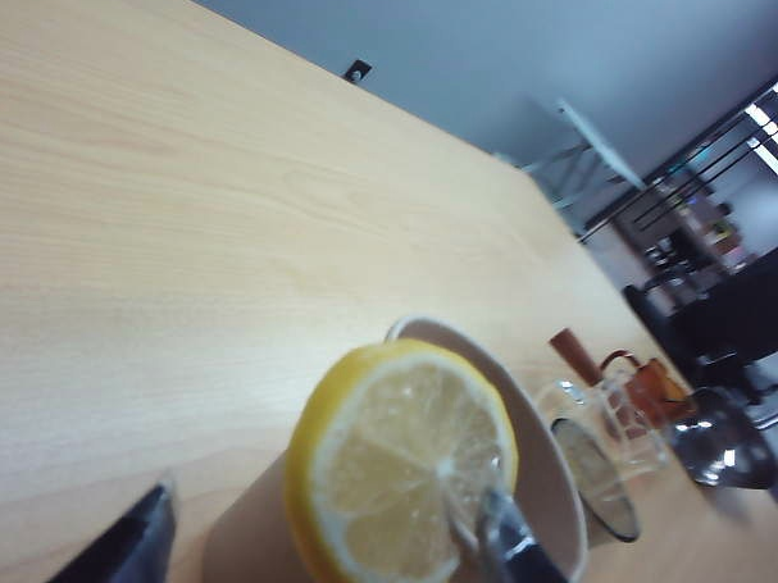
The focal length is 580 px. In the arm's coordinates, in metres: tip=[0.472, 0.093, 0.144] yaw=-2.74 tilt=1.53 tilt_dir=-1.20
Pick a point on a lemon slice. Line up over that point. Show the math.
Lemon slice: at (400, 469)
Going straight down, the gripper lands at: (302, 527)
Offset right in the image: about 0.015 m
Offset up in the image: about 0.015 m
Image right, in the arm's axes = (cos(yaw), sin(yaw)) = (cos(-2.74), sin(-2.74)) = (-0.920, -0.391)
Image up, in the arm's axes = (-sin(yaw), cos(yaw)) = (0.391, -0.920)
Move = offset right * image right + offset up * image up = 0.015 * (-0.920, -0.391) + 0.015 * (0.391, -0.920) = (-0.008, -0.020) m
Goal = tip + move = (0.472, 0.093) + (-0.008, -0.020) = (0.464, 0.073) m
Length of the move = sqrt((-0.008)^2 + (-0.020)^2) = 0.022 m
Lined up to begin with (within 0.02 m)? 0.022 >= 0.02, so no
